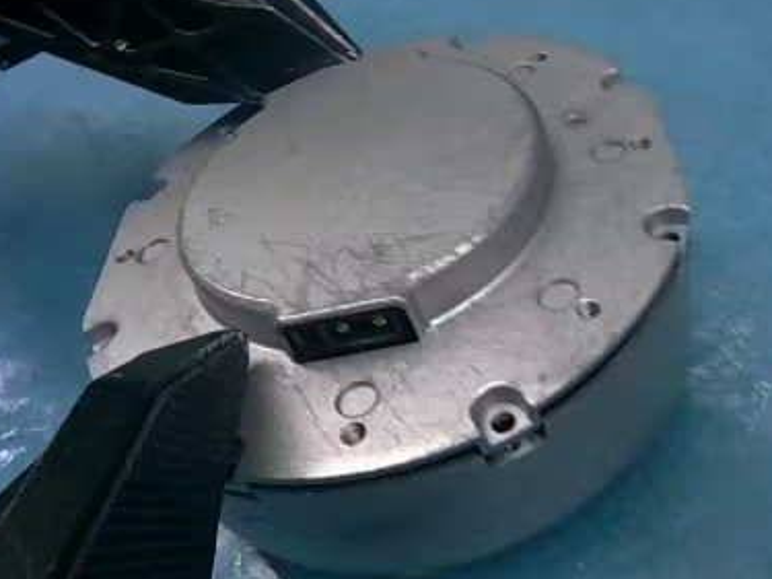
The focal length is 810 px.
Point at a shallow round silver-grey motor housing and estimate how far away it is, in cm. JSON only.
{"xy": [441, 235], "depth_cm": 10.7}
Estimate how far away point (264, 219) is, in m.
0.118
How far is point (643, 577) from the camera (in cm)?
12.2
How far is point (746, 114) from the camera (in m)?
0.181
